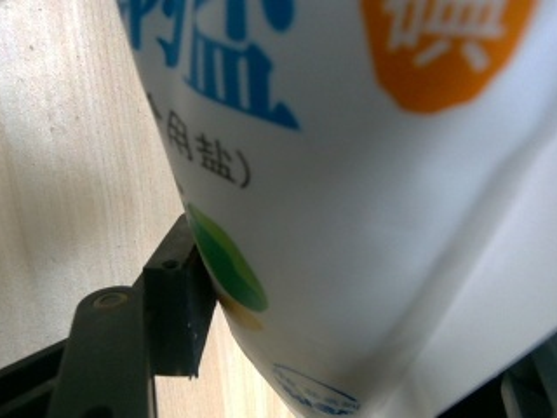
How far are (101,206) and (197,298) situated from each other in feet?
0.29

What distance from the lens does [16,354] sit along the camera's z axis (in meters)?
0.12

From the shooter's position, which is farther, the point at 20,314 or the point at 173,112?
the point at 20,314

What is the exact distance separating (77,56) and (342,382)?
14.1 centimetres

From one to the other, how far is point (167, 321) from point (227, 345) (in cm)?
14.2

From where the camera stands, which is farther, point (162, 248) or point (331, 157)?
point (162, 248)

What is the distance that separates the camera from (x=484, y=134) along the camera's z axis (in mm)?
40

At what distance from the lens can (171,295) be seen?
0.08m

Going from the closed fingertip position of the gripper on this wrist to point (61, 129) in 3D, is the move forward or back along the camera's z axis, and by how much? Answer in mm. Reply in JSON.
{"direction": "forward", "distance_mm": 23}

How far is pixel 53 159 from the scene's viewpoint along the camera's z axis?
0.13 metres

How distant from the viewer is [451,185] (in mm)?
44

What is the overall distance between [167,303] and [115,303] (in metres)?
0.01

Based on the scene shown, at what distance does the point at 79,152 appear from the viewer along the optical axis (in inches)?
5.54

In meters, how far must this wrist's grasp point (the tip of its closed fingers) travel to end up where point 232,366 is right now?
0.14

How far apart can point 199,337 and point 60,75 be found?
0.11m

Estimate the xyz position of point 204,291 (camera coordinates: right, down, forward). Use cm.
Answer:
(-1.7, 1.9, 8.6)

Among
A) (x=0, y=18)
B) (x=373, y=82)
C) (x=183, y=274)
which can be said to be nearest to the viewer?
(x=373, y=82)

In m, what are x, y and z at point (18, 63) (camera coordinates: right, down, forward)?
(-0.085, -0.048, 0.123)

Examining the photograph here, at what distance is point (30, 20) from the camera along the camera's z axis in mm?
126

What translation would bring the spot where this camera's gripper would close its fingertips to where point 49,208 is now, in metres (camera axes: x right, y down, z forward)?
(-0.090, -0.007, 0.020)

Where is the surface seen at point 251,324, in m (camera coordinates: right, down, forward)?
(-0.005, 0.023, 0.074)

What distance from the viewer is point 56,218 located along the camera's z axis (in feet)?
0.44

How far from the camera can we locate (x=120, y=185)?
15.5cm

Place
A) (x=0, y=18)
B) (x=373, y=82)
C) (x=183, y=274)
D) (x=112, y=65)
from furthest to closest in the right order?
(x=112, y=65)
(x=0, y=18)
(x=183, y=274)
(x=373, y=82)

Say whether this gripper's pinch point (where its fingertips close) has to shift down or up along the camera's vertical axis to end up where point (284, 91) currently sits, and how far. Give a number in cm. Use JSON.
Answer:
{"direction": "up", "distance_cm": 2.0}

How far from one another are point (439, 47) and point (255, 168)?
0.03 meters
